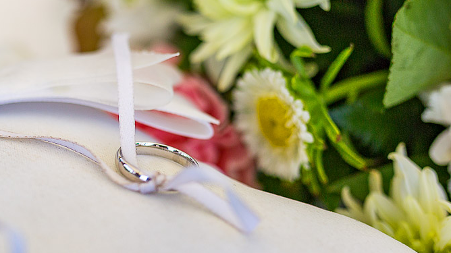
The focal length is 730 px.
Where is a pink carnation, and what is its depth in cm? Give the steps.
Position in the image: (221, 139)
Opposite edges: (176, 85), (251, 186)
Size in pixels = √((251 - 176)² + (186 - 85)²) = 126 px
Real size ≈ 3.5 cm
Depth = focal length · real size / size in pixels = 730 · 3.5 / 126 = 20.3 cm
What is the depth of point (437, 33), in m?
0.175
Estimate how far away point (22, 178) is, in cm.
14.1
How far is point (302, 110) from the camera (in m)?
0.172
